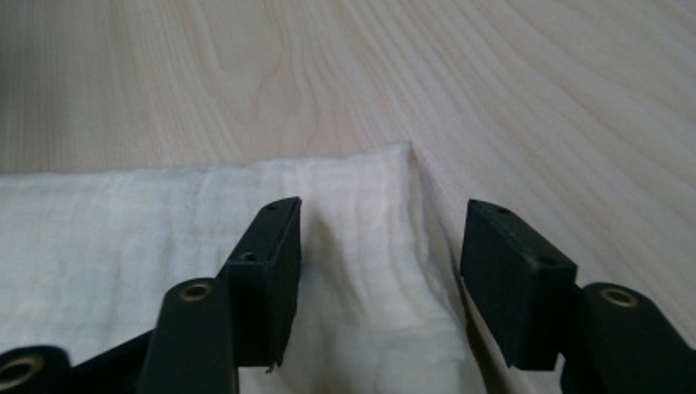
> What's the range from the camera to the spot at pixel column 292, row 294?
Close to 3 in.
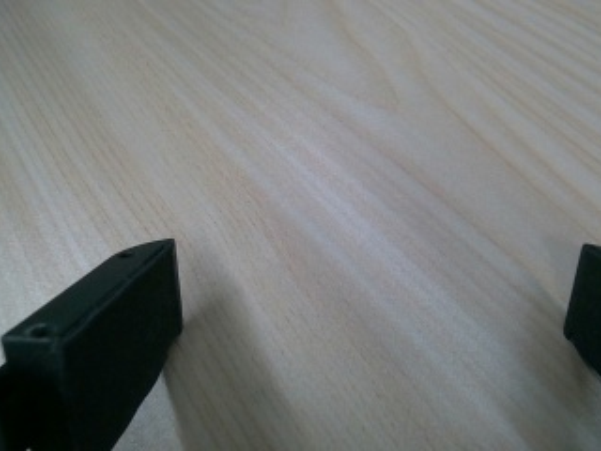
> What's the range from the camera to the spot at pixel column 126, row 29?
Close to 6 in.
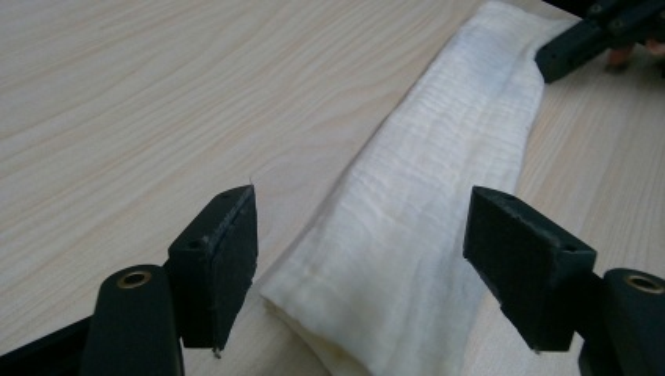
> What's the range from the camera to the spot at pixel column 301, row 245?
Close to 6 in.
